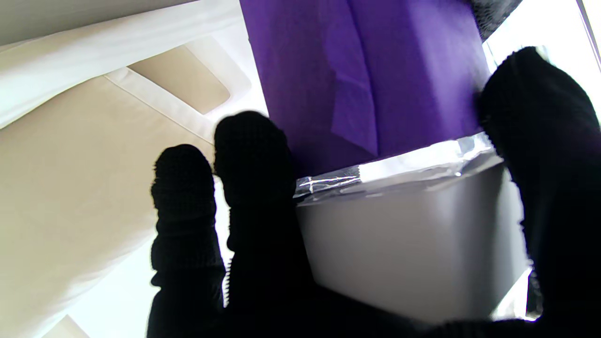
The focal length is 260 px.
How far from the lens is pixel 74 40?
33.5 centimetres

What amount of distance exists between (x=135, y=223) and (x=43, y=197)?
0.099 metres

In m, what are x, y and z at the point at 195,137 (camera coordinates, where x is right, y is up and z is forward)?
(-0.169, 0.044, 0.388)

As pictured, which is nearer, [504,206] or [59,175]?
[504,206]

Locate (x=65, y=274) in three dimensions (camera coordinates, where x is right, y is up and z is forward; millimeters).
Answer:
(-269, -120, 282)

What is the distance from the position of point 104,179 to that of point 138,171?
0.038 m

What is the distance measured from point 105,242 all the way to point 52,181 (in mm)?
95

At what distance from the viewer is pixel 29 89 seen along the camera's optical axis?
0.986 feet

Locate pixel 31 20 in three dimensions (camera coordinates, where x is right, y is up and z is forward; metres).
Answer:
(-0.328, 0.174, 0.297)

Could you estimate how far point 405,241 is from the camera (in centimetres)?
6.5

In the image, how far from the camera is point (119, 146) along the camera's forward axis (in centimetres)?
33.9

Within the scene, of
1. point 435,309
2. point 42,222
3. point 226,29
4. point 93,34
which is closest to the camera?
point 435,309

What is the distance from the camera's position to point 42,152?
30.2cm

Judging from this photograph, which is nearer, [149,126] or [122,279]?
[122,279]

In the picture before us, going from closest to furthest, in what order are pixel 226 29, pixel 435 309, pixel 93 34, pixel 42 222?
pixel 435 309 → pixel 42 222 → pixel 93 34 → pixel 226 29

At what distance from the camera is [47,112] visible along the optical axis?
1.031 ft

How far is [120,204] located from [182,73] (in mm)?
216

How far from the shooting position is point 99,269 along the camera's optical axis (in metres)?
0.296

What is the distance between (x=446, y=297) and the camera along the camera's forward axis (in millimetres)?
63

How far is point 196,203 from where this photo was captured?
0.095 m

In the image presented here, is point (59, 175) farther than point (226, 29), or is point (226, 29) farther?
point (226, 29)

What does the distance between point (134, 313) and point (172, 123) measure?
25.1cm

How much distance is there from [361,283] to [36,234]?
0.381 meters
